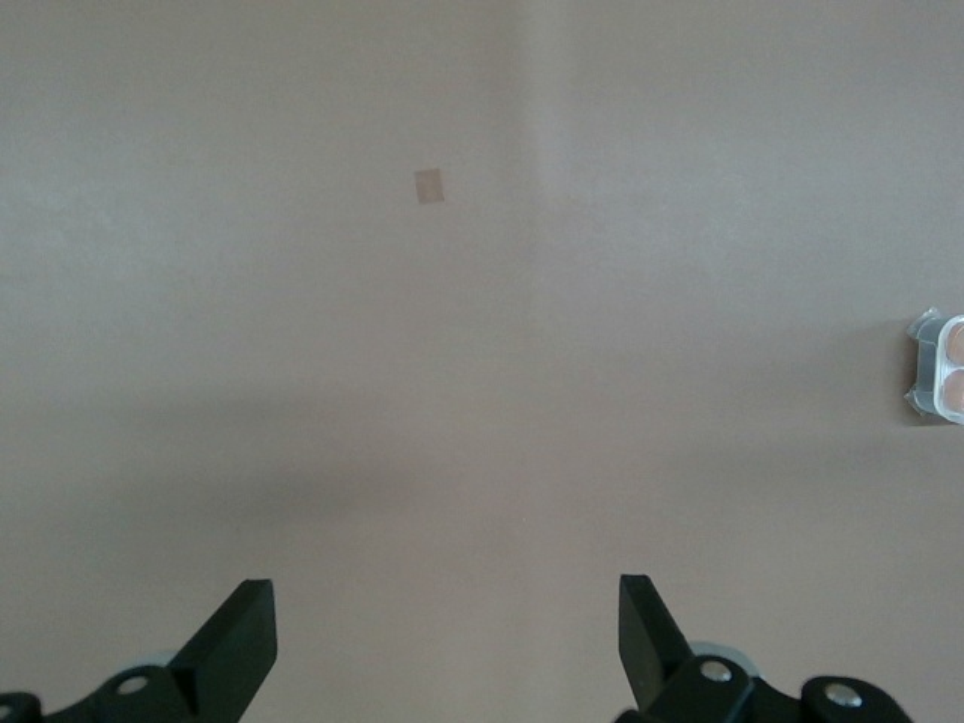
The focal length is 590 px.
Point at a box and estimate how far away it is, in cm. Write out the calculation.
Position in the image: (942, 366)
Opposite edges: (934, 309), (934, 417)
Span in the image = 417 - 309 = 108 px
Actual span ≈ 10.6 cm
Depth = focal length × actual span / span in the image = 590 × 10.6 / 108 = 57.9 cm
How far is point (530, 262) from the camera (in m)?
0.542
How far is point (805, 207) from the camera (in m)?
0.545
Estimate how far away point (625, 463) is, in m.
0.572
